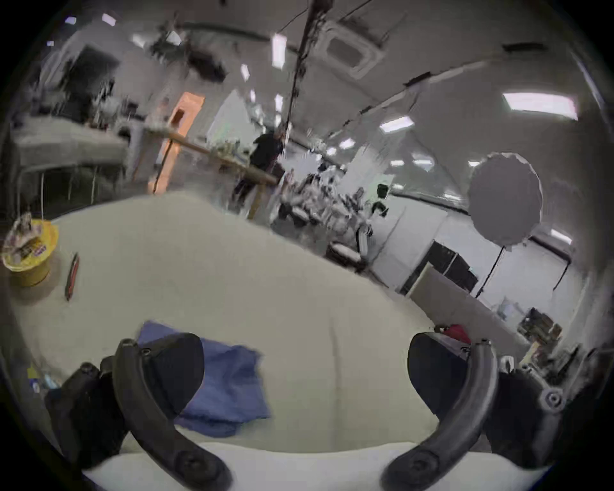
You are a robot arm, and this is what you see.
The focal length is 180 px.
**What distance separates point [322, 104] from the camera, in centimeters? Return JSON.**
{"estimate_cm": 673.1}

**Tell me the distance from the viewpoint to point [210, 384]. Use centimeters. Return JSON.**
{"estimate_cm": 21.1}

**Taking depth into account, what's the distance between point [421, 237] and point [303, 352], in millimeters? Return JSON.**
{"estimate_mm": 3233}

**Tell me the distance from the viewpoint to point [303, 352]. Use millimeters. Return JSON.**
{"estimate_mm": 387}

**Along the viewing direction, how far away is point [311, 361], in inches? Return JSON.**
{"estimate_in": 14.6}

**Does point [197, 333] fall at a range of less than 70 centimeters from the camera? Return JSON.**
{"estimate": true}

